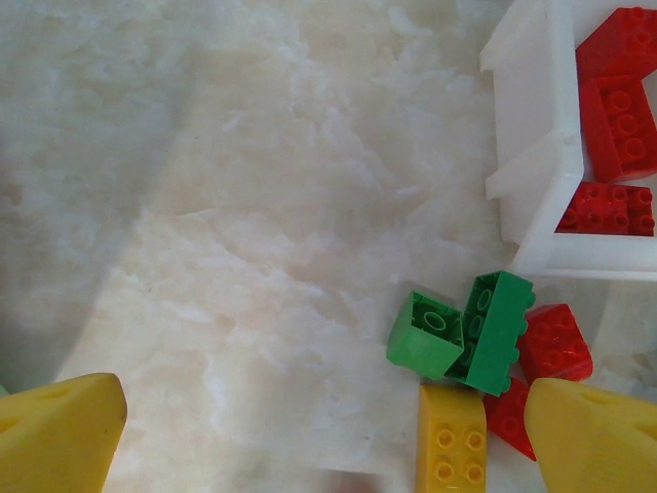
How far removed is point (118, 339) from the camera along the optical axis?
0.743 feet

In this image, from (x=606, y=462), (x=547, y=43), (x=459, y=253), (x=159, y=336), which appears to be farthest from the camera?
(x=459, y=253)

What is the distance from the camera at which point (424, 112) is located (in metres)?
0.27

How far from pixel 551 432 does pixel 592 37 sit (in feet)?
0.92

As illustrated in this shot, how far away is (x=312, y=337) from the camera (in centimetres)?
23.4

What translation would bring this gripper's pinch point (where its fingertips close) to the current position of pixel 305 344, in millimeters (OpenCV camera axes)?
(-10, 20, 139)

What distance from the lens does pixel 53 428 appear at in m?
0.07

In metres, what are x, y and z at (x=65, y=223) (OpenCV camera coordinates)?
(-0.151, -0.016, 0.236)

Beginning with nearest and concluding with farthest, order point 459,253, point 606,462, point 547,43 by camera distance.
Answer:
point 606,462, point 547,43, point 459,253

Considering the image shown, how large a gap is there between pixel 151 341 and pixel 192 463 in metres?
0.07

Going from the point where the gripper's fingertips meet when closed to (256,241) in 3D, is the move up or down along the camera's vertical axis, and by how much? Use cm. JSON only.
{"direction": "up", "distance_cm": 3.9}

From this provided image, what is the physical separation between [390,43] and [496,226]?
142mm

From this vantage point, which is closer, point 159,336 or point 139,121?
point 159,336

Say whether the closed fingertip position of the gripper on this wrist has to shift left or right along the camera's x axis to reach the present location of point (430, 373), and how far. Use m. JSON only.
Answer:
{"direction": "right", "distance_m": 0.058}

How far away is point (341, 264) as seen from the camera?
9.57 inches

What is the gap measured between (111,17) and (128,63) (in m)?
0.04

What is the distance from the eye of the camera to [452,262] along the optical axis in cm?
24.8

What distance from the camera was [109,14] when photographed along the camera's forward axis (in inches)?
10.34

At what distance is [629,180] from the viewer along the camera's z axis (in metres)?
0.26

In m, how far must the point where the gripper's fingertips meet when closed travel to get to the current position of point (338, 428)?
0.15

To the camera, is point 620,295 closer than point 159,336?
No

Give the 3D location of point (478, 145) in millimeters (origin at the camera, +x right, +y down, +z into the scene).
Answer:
(103, -68, 263)

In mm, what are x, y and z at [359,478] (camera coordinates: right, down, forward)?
(21, 126, 222)

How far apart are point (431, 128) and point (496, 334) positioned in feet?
0.45

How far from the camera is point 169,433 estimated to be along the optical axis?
0.719 ft

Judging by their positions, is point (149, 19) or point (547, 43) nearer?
point (547, 43)

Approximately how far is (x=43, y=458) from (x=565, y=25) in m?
0.25
